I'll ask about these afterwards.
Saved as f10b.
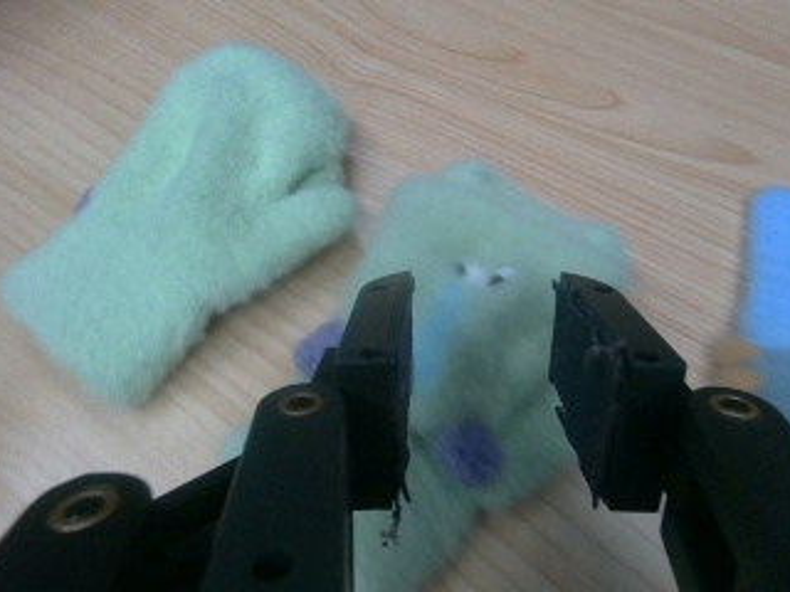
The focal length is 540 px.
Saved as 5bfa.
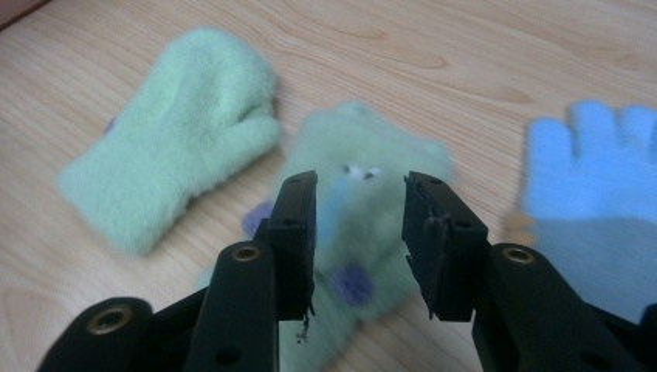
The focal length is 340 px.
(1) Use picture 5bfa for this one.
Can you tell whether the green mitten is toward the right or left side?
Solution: left
